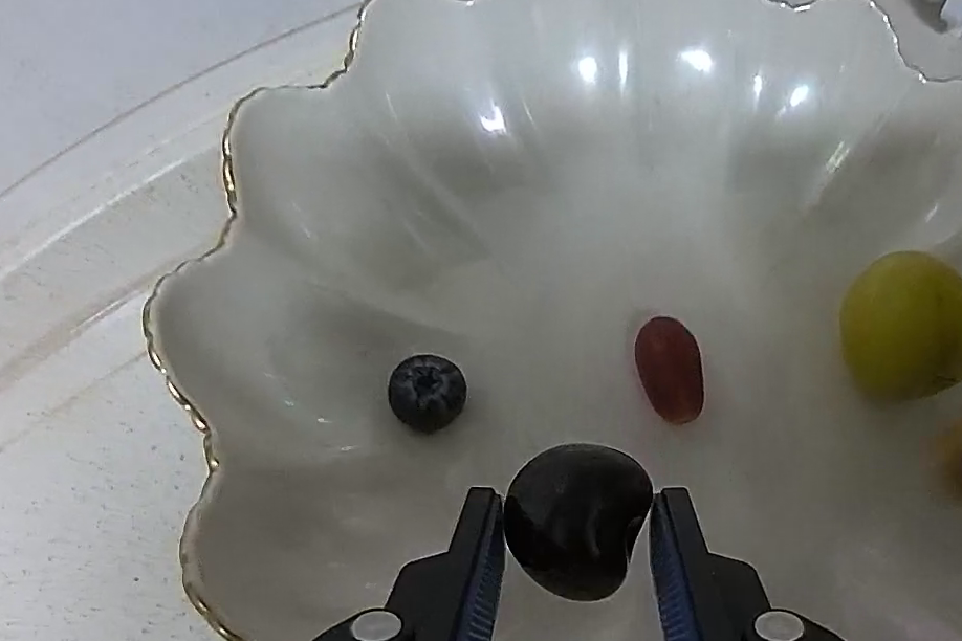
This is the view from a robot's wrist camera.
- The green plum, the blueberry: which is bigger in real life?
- The green plum
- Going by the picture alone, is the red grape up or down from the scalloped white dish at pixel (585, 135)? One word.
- Down
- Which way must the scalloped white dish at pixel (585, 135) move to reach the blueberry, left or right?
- Left
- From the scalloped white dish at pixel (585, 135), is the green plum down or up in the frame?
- Down
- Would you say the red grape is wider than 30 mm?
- No
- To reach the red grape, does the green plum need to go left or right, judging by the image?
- Left
